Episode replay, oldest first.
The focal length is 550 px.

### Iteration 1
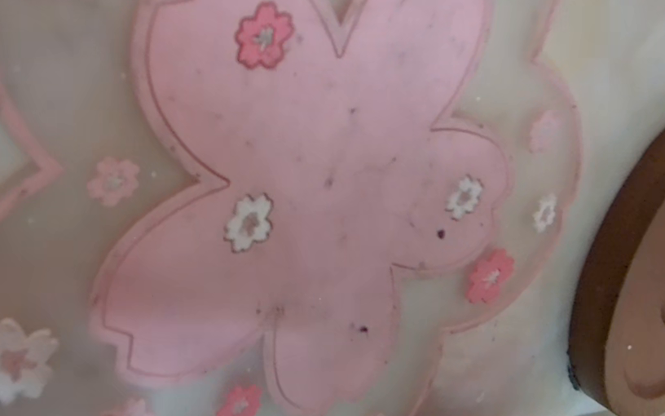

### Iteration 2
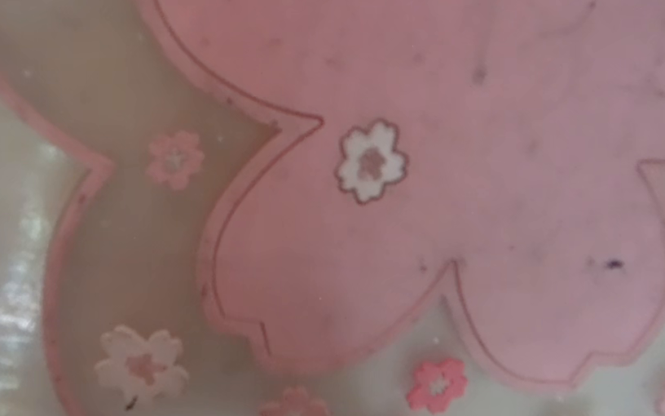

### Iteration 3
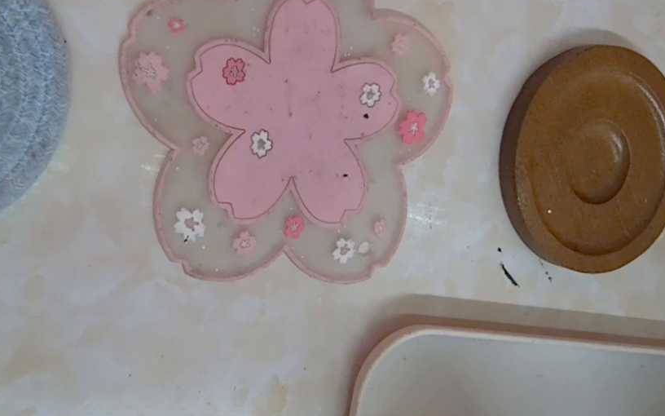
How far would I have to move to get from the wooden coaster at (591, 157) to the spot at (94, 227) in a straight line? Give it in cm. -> 24.9 cm
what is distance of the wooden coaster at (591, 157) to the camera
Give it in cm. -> 30.7 cm
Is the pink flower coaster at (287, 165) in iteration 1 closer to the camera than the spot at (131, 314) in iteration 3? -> yes
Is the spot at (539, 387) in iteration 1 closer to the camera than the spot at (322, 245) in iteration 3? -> yes
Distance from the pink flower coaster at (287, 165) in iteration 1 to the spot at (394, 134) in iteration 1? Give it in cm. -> 2.6 cm
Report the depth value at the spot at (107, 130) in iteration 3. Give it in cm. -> 21.3 cm
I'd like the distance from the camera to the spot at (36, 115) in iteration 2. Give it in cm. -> 6.8 cm
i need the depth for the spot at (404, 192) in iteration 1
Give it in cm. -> 12.6 cm
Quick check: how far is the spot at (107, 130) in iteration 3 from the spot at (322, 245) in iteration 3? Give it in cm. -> 10.9 cm
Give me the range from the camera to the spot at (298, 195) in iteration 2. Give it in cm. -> 8.0 cm
